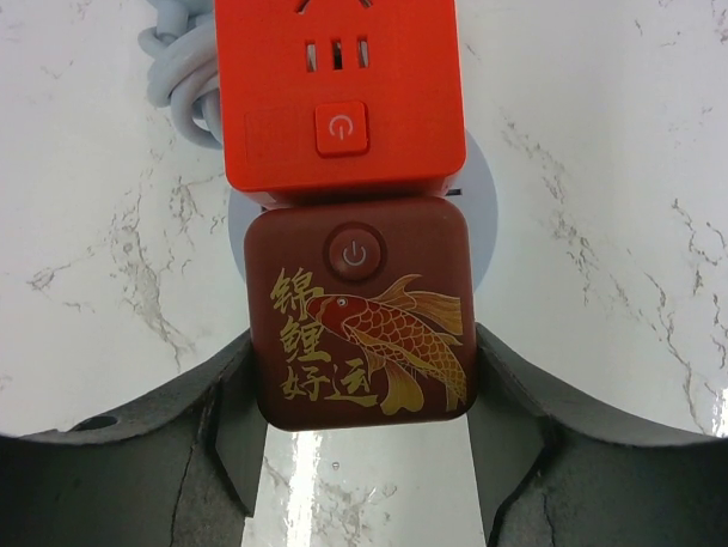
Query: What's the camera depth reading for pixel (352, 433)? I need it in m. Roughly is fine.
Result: 0.07
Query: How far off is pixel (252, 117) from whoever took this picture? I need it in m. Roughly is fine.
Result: 0.10
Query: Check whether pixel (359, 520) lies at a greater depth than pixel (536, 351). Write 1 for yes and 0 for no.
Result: 0
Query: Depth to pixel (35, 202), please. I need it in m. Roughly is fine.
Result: 0.22
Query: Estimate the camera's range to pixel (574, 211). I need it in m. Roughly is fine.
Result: 0.20
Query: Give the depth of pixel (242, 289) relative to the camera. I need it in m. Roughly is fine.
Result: 0.21
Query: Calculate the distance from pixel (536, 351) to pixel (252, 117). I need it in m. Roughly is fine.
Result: 0.15
